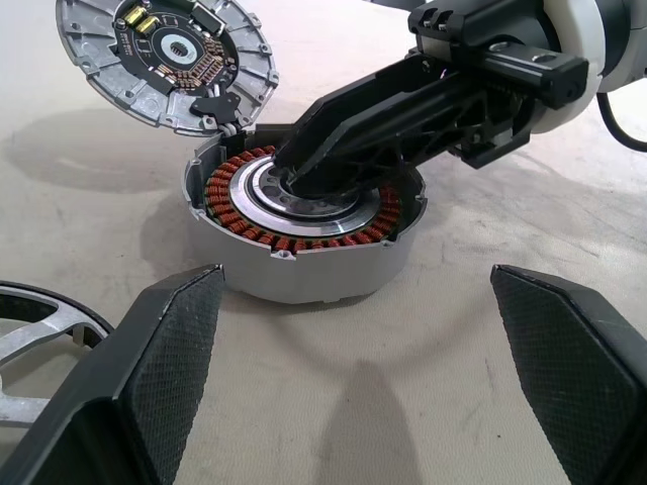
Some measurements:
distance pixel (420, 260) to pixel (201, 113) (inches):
4.2
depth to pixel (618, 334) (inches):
2.5
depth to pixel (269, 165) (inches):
6.1
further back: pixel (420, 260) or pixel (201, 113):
pixel (420, 260)
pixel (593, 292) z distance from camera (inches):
2.9
